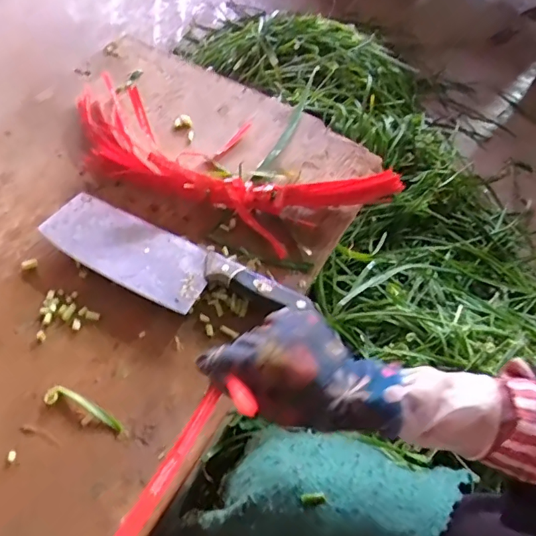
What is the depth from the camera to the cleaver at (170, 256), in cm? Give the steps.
Opposite edges: (71, 199), (313, 308)
Actual size across the line of sight: about 26.4 cm
Size in pixels = sqrt((313 - 71)^2 + (308 - 199)^2) = 265 px
Focal length: about 490 px
Distance from the camera = focal length * actual size / size in pixels = 490 * 26.4 / 265 = 48.8 cm
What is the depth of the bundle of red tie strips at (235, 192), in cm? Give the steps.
Opposite edges: (77, 97), (379, 201)
Actual size across the line of sight: about 36.0 cm
Size in pixels = sqrt((379 - 77)^2 + (201 - 97)^2) = 319 px
Distance from the camera = focal length * actual size / size in pixels = 490 * 36.0 / 319 = 55.3 cm
